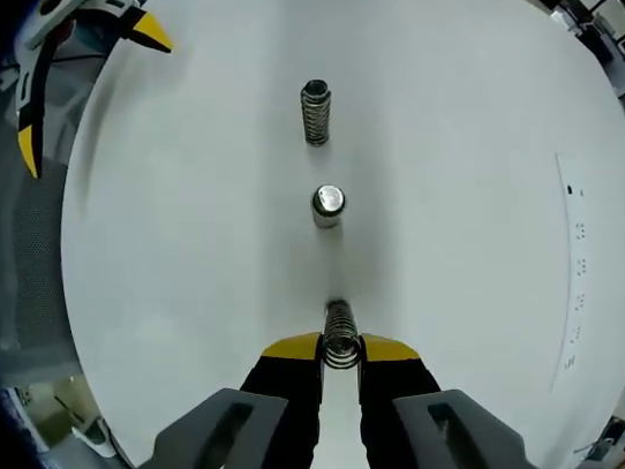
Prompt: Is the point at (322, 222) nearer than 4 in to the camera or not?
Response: Nope

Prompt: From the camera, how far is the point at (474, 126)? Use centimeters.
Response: 15.8 cm

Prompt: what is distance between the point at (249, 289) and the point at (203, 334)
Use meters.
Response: 0.052 m

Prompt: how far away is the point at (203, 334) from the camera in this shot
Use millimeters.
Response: 154 mm

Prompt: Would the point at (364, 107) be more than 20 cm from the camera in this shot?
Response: Nope

